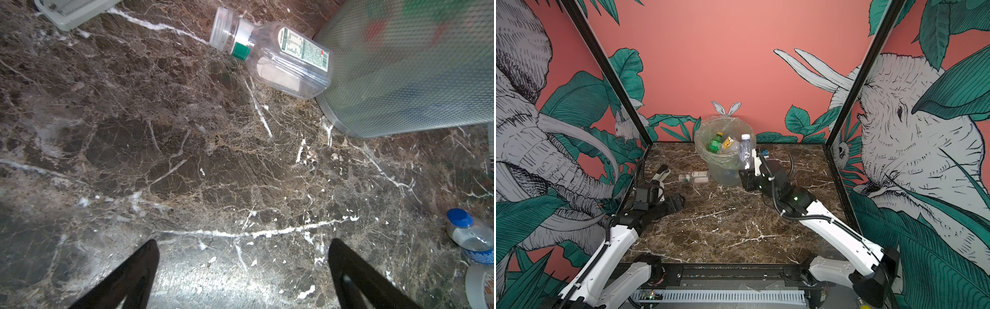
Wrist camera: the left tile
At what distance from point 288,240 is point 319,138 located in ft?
0.507

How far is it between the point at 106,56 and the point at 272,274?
0.311m

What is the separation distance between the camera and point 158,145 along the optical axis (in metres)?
0.196

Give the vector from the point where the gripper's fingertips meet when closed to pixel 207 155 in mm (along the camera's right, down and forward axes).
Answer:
(-42, -43, 121)

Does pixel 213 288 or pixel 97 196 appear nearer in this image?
pixel 97 196

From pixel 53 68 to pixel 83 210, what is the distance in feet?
0.437

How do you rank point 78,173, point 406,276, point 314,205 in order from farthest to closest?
point 406,276
point 314,205
point 78,173

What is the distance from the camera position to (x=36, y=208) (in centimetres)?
15.4

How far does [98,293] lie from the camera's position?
0.060 meters

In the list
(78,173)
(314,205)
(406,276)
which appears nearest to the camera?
(78,173)

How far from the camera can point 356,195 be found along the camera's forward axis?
300 millimetres

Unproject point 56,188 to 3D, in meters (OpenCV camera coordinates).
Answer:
(-0.172, 0.034, 0.161)

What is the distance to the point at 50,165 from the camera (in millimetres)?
161

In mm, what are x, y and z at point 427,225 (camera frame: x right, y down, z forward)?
(389, 150, 363)

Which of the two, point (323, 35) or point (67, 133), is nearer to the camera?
point (67, 133)

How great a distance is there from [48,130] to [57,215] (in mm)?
75

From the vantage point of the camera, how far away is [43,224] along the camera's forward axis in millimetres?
154

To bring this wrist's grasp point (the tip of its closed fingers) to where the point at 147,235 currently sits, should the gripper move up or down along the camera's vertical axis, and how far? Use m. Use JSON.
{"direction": "down", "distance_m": 0.033}

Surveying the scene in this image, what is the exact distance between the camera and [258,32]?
0.679 feet

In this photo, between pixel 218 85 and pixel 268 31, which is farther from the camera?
pixel 218 85

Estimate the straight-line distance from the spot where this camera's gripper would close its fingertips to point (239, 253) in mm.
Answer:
139

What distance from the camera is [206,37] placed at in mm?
235

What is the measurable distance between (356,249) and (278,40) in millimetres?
320

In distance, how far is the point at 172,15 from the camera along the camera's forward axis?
22.1 cm

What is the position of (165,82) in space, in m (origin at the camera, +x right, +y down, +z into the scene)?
(-0.091, -0.075, 0.208)

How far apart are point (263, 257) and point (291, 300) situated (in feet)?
0.227

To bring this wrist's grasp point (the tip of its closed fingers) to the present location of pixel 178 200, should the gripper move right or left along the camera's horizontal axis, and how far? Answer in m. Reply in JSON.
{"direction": "left", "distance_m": 0.071}
